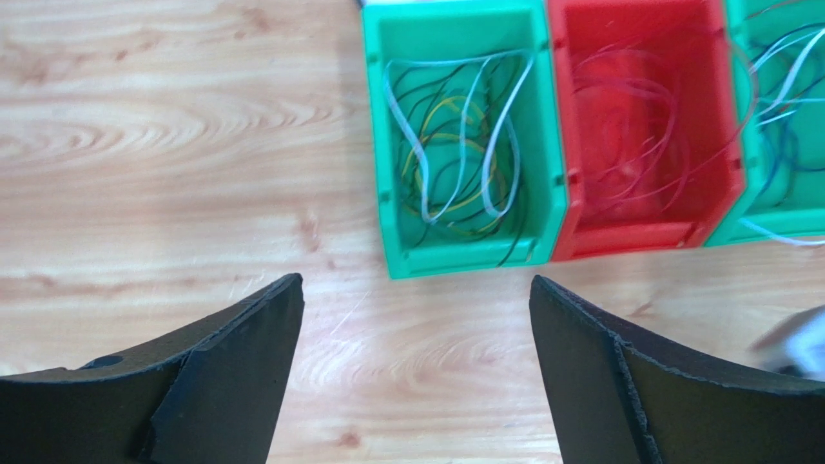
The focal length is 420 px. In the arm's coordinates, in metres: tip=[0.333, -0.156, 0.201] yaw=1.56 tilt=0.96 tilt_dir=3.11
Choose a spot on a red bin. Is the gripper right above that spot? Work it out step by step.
Red bin: pixel (630, 236)
Going straight down, the gripper lands at: (408, 279)
Gap right in the image ~ 0.164 m
Gap up in the image ~ 0.034 m
Image right, in the arm's axes = (cos(yaw), sin(yaw)) = (cos(1.56), sin(1.56)) = (0.011, 1.000)
Image up, in the arm's axes = (-sin(yaw), cos(yaw)) = (-1.000, 0.011)
Move = gap right * image right + gap up * image up = 0.164 * (0.011, 1.000) + 0.034 * (-1.000, 0.011) = (-0.032, 0.164) m
Goal = tip + move = (0.333, -0.156) + (-0.032, 0.164) = (0.301, 0.008) m
Distance to move = sqrt((-0.032)**2 + 0.164**2) = 0.167 m
Lined up (within 0.02 m)? 0.167 >= 0.02, so no
